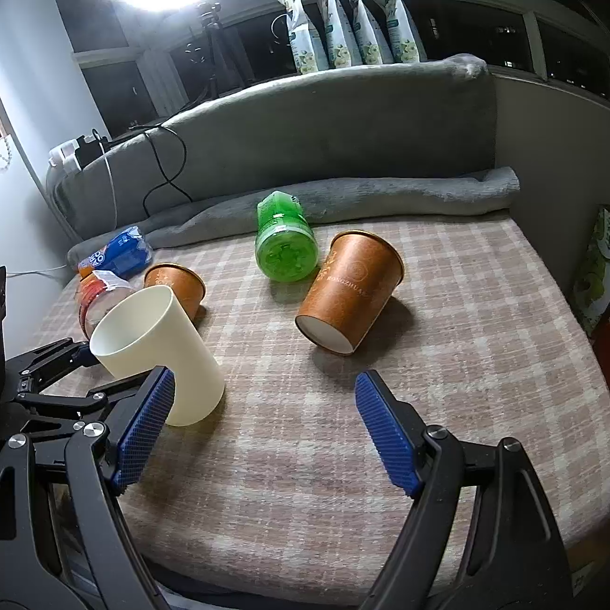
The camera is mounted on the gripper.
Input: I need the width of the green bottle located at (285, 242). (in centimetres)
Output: ~5.8 cm
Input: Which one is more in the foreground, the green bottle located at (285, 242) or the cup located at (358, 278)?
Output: the cup
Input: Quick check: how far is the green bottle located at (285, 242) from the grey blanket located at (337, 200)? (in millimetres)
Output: ~127 mm
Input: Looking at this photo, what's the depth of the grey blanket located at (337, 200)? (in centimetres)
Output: ~35.5 cm
